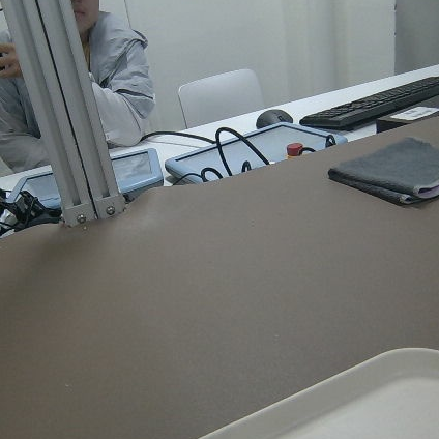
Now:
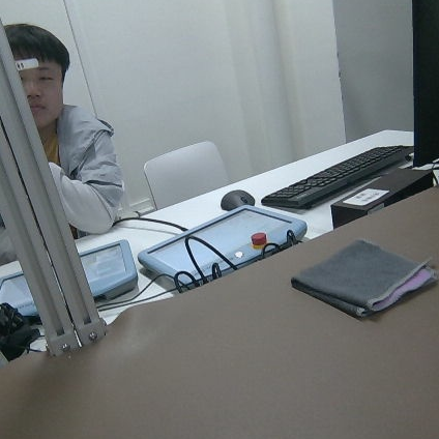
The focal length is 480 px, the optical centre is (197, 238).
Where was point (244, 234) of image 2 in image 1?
[279, 146]
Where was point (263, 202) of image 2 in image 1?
[302, 122]
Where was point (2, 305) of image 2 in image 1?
[22, 193]
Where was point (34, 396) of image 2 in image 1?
[45, 258]
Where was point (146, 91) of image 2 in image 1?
[187, 15]
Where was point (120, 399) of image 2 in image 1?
[134, 263]
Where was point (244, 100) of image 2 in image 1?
[289, 33]
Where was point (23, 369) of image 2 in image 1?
[35, 235]
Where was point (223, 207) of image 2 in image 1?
[258, 126]
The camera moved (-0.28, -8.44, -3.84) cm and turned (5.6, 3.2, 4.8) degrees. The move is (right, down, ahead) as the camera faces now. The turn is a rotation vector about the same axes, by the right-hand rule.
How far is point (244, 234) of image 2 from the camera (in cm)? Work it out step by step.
In image 1: (279, 146)
Lens distortion: small
Without the rotation = (279, 146) rotated by (-5.6, -3.2, -4.8) degrees = (245, 189)
Disparity in y = 189 − 234 = -45 px
Pixels from centre = 189 − 238 = -49 px
Depth = (focal length × move down − pixels from centre × move ahead) / disparity = (480 × (-8.44) − (-49) × (-3.84)) / (-45) = (-4051.2 − 188.16) / (-45) = -4239.36 / (-45) = 94.2 cm
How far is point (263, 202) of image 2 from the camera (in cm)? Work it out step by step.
In image 1: (302, 122)
Lens distortion: small
Without the rotation = (302, 122) rotated by (-5.6, -3.2, -4.8) degrees = (265, 165)
Disparity in y = 165 − 202 = -37 px
Pixels from centre = 165 − 238 = -73 px
Depth = (focal length × move down − pixels from centre × move ahead) / disparity = (480 × (-8.44) − (-73) × (-3.84)) / (-37) = (-4051.2 − 280.32) / (-37) = -4331.52 / (-37) = 117.1 cm
